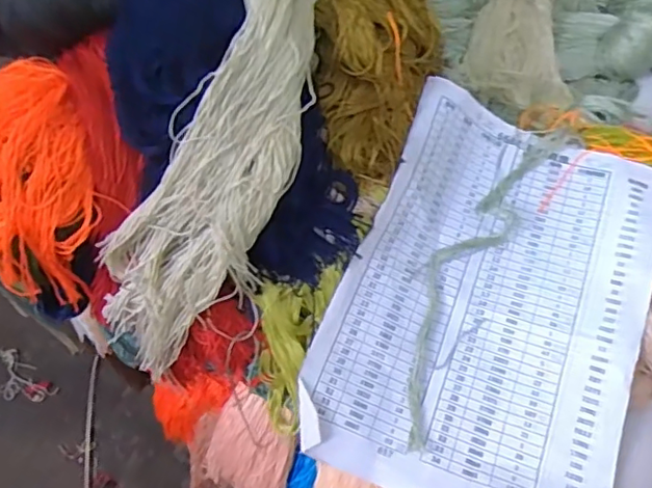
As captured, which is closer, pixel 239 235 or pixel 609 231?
pixel 239 235

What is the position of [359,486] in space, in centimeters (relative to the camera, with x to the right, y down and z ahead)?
(3.1, 22.8, 57.0)

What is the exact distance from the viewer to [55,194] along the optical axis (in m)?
0.387

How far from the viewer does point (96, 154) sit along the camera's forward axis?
39.8 centimetres

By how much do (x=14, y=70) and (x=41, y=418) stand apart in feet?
2.767

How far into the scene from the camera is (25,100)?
0.383 meters

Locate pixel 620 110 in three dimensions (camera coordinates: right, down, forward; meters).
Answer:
(0.242, -0.110, 0.510)

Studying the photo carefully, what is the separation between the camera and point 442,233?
45.8cm

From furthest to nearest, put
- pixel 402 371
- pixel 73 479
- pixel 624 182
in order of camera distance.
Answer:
pixel 73 479, pixel 624 182, pixel 402 371

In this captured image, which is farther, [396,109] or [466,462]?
[396,109]

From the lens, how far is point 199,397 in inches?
25.27

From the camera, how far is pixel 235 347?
1.399ft

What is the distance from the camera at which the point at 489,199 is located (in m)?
0.469

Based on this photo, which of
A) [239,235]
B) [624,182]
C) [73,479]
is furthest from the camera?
[73,479]

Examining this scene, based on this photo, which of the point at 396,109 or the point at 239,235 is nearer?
the point at 239,235

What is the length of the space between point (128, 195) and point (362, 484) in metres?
0.345

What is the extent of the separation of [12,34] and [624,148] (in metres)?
0.459

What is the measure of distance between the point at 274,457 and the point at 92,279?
28.2cm

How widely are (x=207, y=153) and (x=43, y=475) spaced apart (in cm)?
86.6

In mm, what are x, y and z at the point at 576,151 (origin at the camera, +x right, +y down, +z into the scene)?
(196, -73, 483)

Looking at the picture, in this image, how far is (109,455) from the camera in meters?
1.034

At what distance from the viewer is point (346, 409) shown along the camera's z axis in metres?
0.404

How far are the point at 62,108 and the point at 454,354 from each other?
31.3 cm
